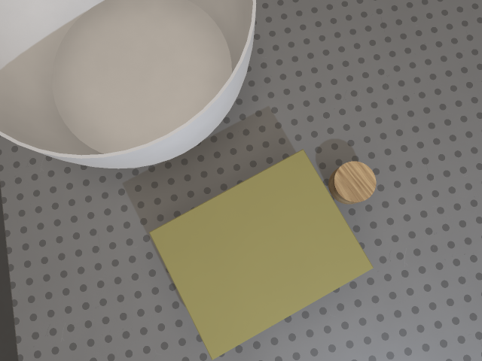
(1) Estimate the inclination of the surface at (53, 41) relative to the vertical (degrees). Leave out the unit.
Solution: 23
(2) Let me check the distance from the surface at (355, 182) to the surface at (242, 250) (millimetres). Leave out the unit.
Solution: 120
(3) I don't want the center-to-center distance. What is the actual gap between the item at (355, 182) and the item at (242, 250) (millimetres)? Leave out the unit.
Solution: 12
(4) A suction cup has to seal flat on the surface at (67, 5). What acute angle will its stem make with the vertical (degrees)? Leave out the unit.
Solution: 69
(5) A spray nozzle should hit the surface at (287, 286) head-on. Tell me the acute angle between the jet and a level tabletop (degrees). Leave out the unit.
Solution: 90
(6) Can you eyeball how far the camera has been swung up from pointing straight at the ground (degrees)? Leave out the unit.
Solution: 9
